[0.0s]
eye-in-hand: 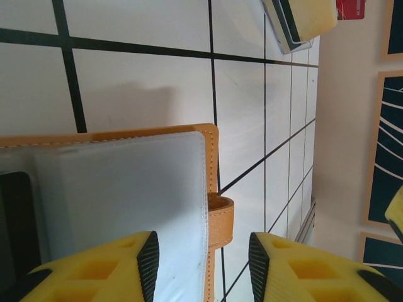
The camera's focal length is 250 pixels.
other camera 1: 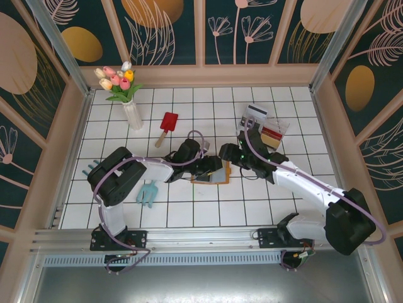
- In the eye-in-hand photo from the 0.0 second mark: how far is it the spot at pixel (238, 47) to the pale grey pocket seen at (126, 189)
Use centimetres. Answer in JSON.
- {"answer_cm": 15.6}
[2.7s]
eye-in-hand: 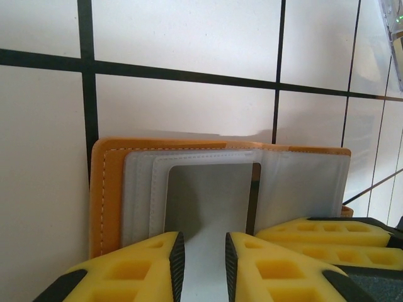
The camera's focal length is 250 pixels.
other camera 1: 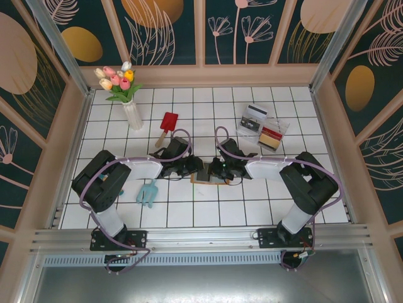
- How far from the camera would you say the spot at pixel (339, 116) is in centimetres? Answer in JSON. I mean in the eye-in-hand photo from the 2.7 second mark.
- {"answer_cm": 19.6}
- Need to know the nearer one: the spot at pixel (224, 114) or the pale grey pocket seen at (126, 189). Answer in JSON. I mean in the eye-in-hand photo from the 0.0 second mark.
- {"answer": "pale grey pocket seen at (126, 189)"}
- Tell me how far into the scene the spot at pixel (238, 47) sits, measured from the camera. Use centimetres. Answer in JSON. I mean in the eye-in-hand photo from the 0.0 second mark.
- {"answer_cm": 19.6}
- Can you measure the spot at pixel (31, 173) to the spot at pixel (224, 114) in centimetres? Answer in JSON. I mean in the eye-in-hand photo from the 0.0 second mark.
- {"answer_cm": 13.8}
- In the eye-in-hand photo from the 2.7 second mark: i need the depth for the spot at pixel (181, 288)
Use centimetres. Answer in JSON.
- {"answer_cm": 9.3}
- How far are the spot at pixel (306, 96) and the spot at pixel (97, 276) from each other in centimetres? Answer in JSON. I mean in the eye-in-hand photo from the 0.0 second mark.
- {"answer_cm": 42.3}
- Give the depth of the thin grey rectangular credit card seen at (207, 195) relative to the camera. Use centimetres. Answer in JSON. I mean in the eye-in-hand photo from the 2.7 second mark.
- {"answer_cm": 10.2}
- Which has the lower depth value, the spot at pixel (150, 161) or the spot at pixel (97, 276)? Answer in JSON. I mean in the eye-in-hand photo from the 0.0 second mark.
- {"answer": "spot at pixel (97, 276)"}
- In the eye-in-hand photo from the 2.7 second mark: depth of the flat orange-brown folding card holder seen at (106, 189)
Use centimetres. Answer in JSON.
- {"answer_cm": 7.7}
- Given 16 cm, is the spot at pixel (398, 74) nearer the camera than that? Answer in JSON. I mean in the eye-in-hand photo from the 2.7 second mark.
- {"answer": false}
